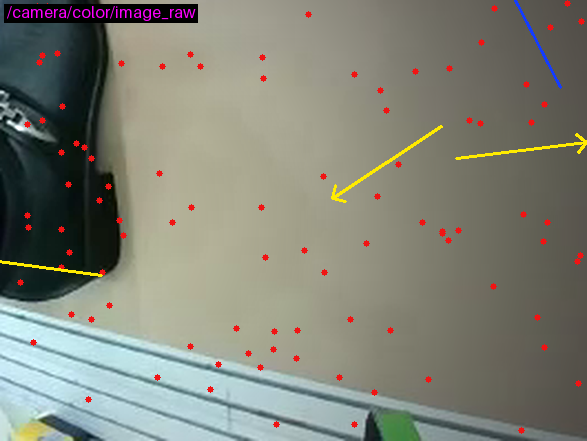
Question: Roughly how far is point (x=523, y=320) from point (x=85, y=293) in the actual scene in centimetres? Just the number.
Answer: 32.6

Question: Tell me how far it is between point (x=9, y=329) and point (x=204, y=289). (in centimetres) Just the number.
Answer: 51.8

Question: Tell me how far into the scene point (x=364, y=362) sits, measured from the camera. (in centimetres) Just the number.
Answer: 42.5

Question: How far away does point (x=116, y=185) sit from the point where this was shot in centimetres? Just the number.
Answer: 51.9

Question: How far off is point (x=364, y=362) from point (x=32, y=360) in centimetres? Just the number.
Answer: 58.2

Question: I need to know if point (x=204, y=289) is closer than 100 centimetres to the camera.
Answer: yes

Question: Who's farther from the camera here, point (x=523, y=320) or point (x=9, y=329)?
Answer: point (x=9, y=329)

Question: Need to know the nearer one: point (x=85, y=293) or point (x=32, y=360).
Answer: point (x=85, y=293)

